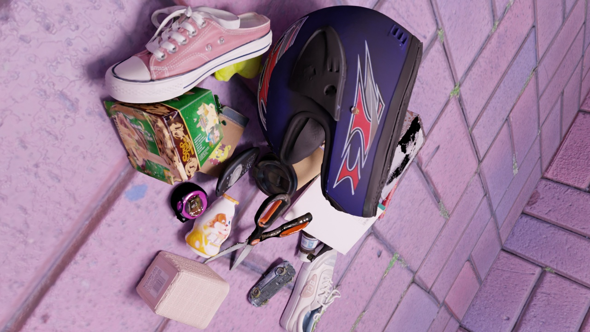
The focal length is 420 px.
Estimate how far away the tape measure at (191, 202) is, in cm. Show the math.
Edges: (185, 182), (185, 221)
Actual span across the line of sight ~ 6.4 cm
Span in pixels = 221 - 182 = 39 px
Distance from the camera = focal length * actual span / span in pixels = 420 * 6.4 / 39 = 68.9 cm
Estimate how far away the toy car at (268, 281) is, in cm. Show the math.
Edges: (249, 302), (292, 265)
Actual span across the line of sight ~ 12.3 cm
Span in pixels = sqrt((292 - 249)**2 + (302 - 265)**2) = 57 px
Distance from the camera = focal length * actual span / span in pixels = 420 * 12.3 / 57 = 90.6 cm
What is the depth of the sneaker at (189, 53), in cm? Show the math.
Edges: (109, 94), (266, 17)
Actual span across the line of sight ~ 22.6 cm
Span in pixels = sqrt((266 - 109)**2 + (94 - 17)**2) = 175 px
Distance from the camera = focal length * actual span / span in pixels = 420 * 22.6 / 175 = 54.2 cm
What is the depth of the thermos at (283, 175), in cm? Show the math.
Edges: (252, 172), (322, 162)
Actual span across the line of sight ~ 13.5 cm
Span in pixels = sqrt((322 - 252)**2 + (172 - 162)**2) = 71 px
Distance from the camera = focal length * actual span / span in pixels = 420 * 13.5 / 71 = 79.9 cm
